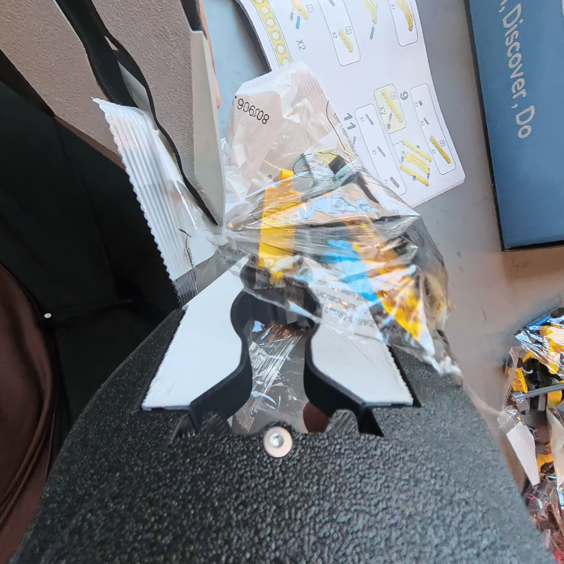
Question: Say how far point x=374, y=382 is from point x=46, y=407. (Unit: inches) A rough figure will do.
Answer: It comes to 10 inches.

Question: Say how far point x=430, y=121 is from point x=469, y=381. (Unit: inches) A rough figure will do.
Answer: It comes to 9 inches.

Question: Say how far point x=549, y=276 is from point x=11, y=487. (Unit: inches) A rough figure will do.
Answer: It comes to 19 inches.

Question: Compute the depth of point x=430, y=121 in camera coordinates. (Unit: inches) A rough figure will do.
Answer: Approximately 8 inches.

